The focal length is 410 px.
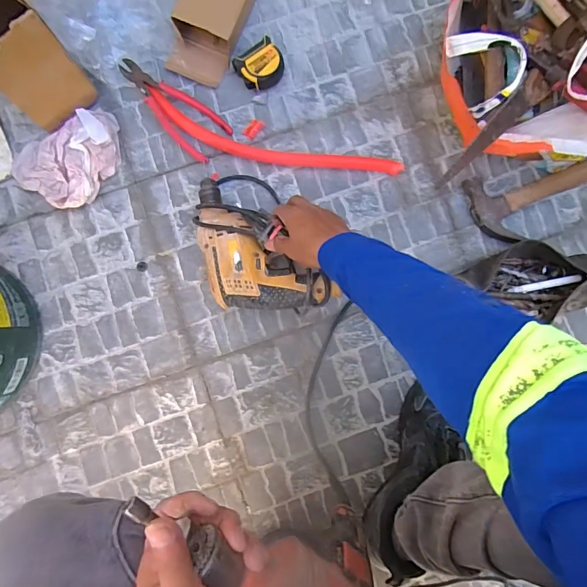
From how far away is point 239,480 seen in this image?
623 millimetres

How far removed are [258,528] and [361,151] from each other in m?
0.609

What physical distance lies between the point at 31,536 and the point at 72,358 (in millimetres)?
374

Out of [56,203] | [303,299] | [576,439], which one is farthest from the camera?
[56,203]

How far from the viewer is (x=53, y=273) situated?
0.636 m

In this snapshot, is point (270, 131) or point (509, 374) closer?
point (509, 374)

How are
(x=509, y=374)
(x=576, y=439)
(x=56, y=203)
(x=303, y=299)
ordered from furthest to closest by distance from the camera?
1. (x=56, y=203)
2. (x=303, y=299)
3. (x=509, y=374)
4. (x=576, y=439)

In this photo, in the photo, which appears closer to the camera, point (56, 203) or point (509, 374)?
point (509, 374)

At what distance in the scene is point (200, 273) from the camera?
0.638 meters

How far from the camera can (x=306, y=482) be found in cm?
63.3

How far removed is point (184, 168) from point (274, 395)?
383mm

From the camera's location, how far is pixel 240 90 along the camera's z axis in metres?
0.652

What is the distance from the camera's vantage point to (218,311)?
0.637 m

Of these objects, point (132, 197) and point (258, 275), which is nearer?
point (258, 275)

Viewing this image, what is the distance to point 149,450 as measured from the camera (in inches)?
24.52

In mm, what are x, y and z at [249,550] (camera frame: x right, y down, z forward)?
(-33, 189, 302)

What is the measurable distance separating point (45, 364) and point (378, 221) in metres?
0.558

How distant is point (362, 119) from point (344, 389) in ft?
1.404

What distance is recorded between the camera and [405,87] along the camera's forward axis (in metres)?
0.667

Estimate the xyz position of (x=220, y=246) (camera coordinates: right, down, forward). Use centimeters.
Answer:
(-10.0, -6.5, 56.6)

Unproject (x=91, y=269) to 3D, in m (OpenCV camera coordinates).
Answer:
(-0.314, -0.038, 0.640)

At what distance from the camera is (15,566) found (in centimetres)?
28.4

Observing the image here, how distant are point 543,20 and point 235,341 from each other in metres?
0.679
